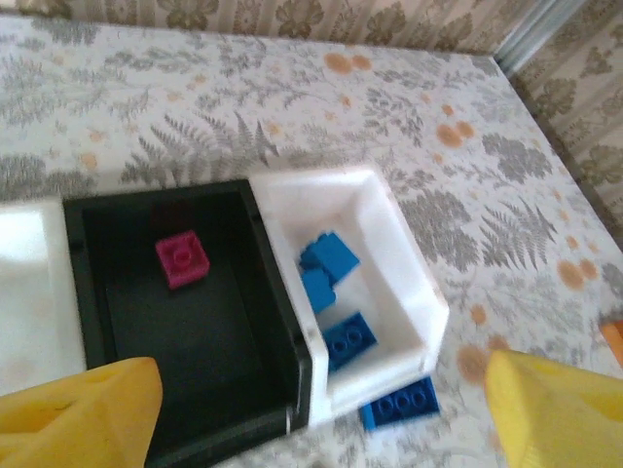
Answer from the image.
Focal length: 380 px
**Question:** What is the distance that the fingertips are from the black tray near column 209, row 356? In metres, please. Digits only.
**Answer:** 0.220

**Question:** What's the approach distance from the fingertips to the white tray near column 404, row 264? In metres, please. Digits only.
**Answer:** 0.203

**Question:** How far is the white tray near column 404, row 264 laterally from where the fingertips are? In metres, please.
**Answer:** right by 0.072

